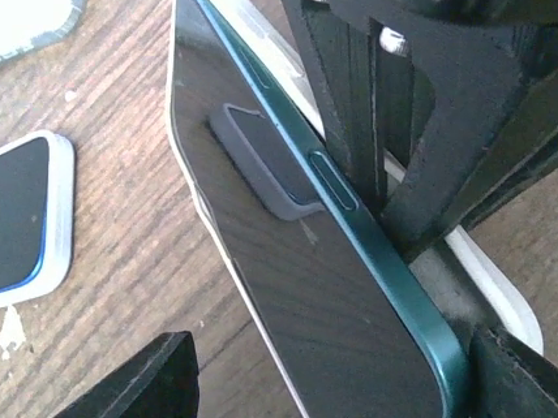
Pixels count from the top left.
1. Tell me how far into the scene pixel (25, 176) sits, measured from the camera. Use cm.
Roughly 23.9 centimeters.
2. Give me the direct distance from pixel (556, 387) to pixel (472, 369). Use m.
It comes to 0.027 meters.
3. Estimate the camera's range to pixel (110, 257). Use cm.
About 21.8 centimeters from the camera.
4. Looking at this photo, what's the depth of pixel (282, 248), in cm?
13.7 centimeters from the camera.
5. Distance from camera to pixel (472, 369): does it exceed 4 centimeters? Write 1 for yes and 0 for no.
1
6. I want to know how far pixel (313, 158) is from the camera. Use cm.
11.3 centimeters.
